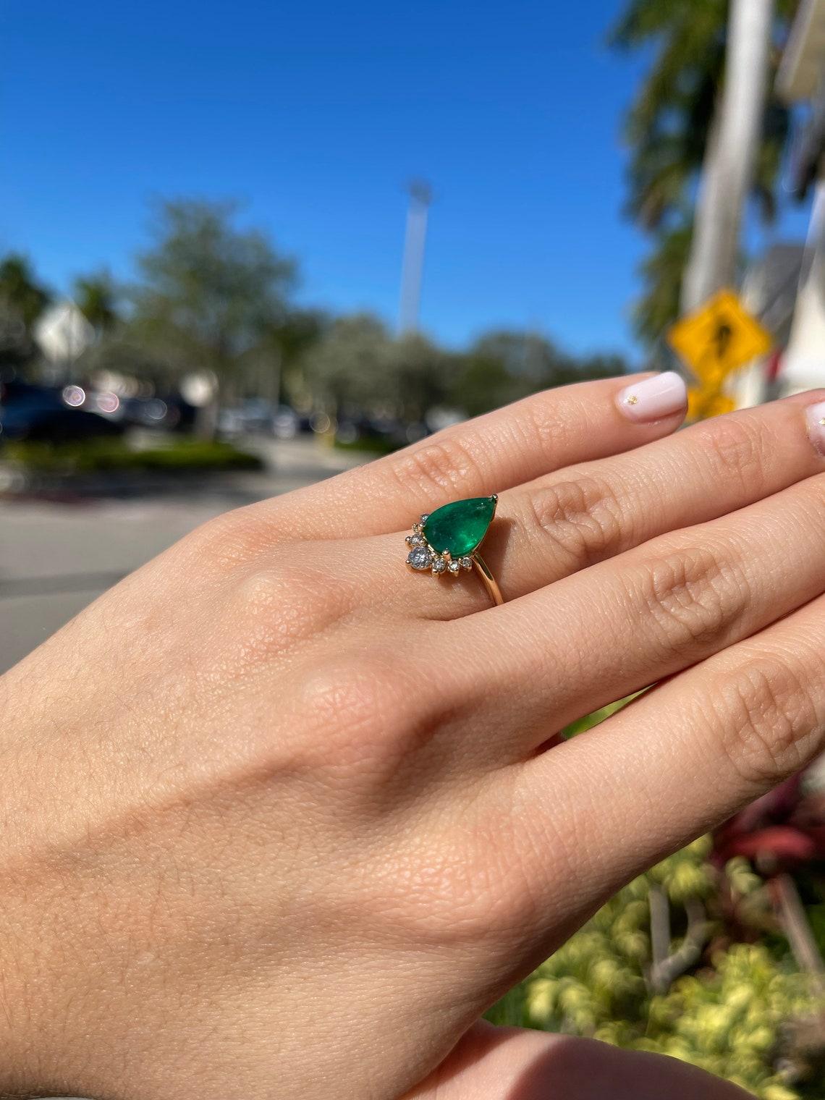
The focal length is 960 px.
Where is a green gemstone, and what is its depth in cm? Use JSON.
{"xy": [460, 525], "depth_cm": 13.5}
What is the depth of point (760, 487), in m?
0.150
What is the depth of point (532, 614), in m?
0.125
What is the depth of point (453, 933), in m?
0.112
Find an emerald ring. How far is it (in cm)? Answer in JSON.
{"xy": [454, 540], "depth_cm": 13.4}
